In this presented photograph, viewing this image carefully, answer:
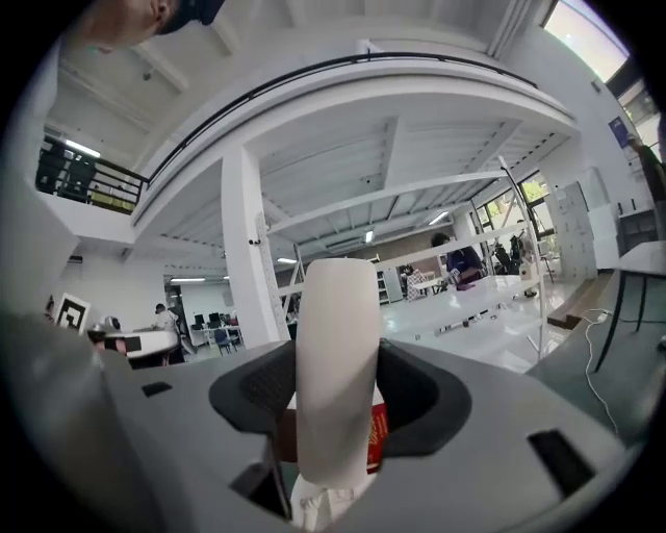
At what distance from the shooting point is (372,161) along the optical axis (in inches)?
78.74

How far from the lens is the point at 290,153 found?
154.3 centimetres

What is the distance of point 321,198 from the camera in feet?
8.86

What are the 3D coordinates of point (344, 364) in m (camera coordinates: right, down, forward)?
(0.004, 0.053, 0.075)

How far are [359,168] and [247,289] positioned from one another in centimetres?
217.8

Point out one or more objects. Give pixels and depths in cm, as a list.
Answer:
- handset (336,374): 7.4 cm

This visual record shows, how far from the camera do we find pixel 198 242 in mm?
2734

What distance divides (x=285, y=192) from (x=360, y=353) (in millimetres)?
2596

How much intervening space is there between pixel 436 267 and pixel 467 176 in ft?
19.12

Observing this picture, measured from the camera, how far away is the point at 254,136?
3.176ft

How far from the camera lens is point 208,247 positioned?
304.0cm

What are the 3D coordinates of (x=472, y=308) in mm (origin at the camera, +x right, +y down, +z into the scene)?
(855, 275, 795)

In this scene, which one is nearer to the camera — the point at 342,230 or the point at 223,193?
the point at 223,193

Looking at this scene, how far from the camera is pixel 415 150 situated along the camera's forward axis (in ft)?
6.06

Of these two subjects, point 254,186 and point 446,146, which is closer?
point 254,186

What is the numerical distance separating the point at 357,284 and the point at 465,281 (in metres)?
1.95

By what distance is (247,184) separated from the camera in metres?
1.00

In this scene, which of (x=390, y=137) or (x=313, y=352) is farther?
(x=390, y=137)
